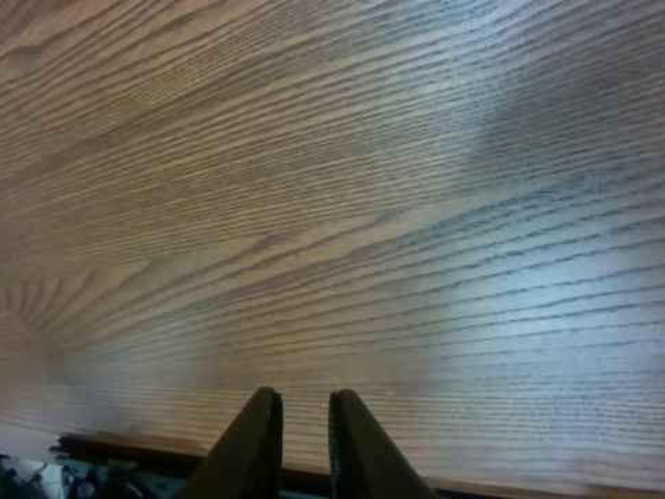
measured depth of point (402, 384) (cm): 28
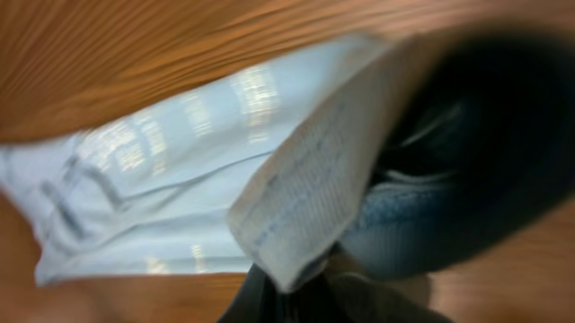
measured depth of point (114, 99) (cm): 30
